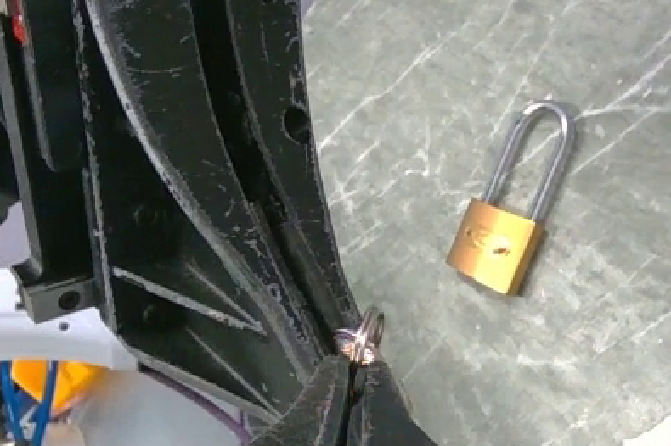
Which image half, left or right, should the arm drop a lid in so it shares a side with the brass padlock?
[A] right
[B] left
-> A
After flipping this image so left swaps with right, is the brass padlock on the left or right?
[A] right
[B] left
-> B
